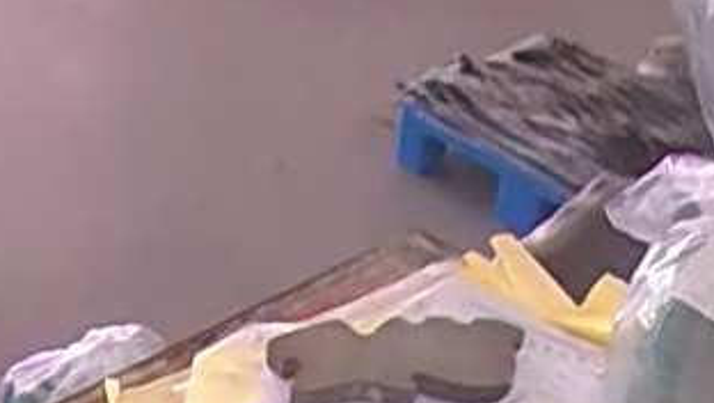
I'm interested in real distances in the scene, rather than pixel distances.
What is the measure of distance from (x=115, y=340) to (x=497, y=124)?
1.244 metres

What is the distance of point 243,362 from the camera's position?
104.6 centimetres

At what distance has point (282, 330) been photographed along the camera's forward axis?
3.549 feet

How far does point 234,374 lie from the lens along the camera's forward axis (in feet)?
3.419

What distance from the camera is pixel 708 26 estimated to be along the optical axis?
0.863 metres

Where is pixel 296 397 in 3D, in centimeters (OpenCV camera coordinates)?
(-4.6, 14.9, 99.6)

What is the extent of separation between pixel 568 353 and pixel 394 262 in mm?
228

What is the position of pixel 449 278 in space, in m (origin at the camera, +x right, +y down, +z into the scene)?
(0.084, 0.070, 1.192)

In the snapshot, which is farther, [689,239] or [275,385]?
[275,385]

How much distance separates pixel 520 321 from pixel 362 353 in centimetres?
15.8

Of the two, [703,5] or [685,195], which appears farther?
[685,195]

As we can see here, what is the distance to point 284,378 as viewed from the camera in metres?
1.019

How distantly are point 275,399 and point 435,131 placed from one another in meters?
1.896

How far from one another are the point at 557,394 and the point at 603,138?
1.739m

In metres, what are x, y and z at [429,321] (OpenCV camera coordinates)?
(0.060, 0.100, 1.090)

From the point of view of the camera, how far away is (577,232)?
6.539ft

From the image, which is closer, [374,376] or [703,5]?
[703,5]

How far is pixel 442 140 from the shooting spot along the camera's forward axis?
9.636 ft

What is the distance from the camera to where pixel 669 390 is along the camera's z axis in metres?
0.852

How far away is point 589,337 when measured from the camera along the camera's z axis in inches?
44.50

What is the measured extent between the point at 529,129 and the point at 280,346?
1.839 m
